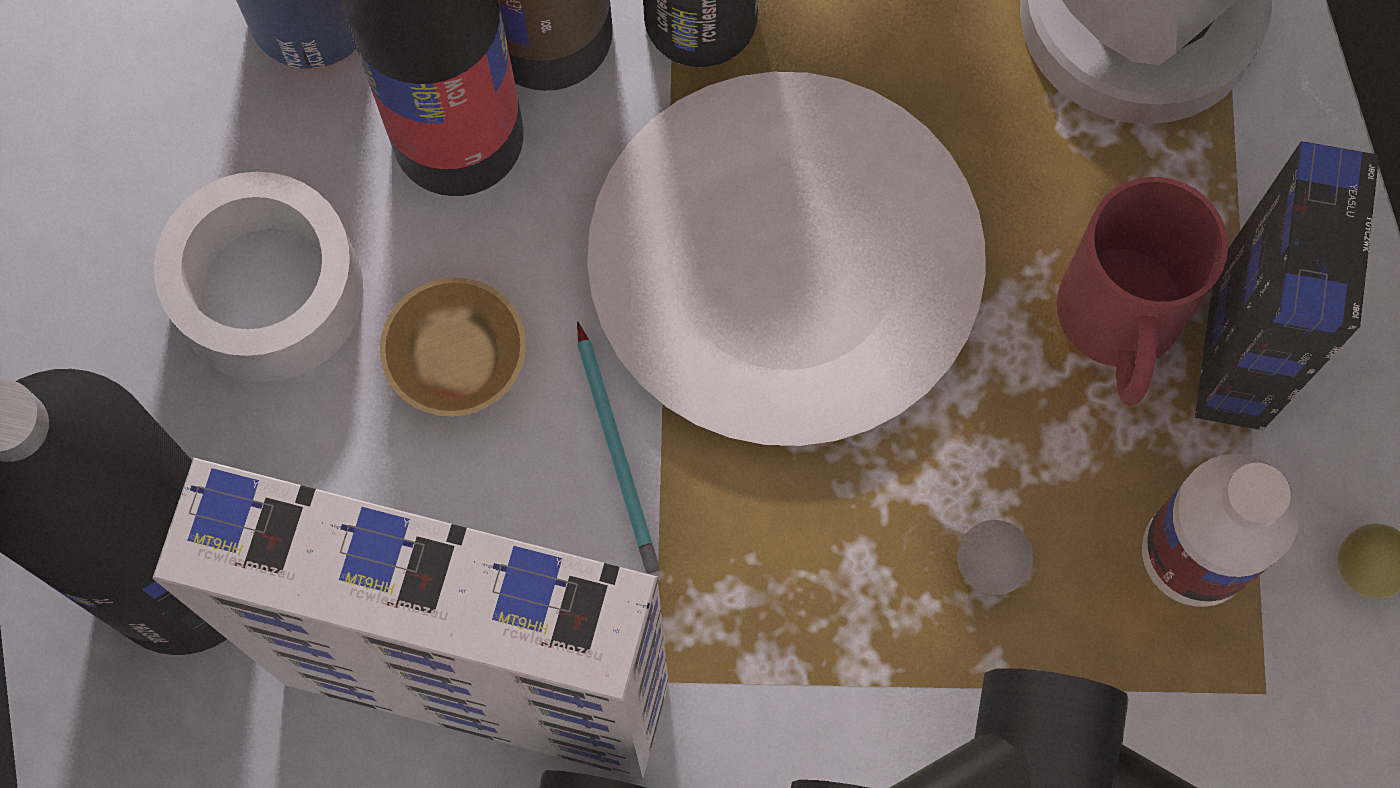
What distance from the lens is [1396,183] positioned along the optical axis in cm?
176.8

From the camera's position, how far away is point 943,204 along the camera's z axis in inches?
46.74

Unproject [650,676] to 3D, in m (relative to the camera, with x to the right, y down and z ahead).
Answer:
(-0.023, 0.129, 0.966)

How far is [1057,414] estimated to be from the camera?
116.7cm

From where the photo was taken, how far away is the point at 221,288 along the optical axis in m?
1.189

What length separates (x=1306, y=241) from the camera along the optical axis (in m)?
1.002

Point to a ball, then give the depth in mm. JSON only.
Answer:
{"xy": [995, 557], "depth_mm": 1104}

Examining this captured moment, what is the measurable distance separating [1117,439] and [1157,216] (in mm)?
124

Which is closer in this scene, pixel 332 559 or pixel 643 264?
pixel 332 559

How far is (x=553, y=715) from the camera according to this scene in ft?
3.100

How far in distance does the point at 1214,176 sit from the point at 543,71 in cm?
38.7

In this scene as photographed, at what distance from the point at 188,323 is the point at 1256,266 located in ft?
1.835

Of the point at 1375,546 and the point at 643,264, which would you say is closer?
the point at 1375,546

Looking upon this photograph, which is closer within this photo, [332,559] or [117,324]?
[332,559]

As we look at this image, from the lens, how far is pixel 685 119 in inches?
47.27

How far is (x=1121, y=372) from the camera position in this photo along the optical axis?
114.4 cm

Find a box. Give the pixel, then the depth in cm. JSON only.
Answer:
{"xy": [423, 616], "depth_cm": 85.1}

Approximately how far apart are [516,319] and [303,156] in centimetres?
16.9

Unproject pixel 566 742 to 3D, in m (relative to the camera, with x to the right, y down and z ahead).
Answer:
(-0.065, 0.171, 1.036)
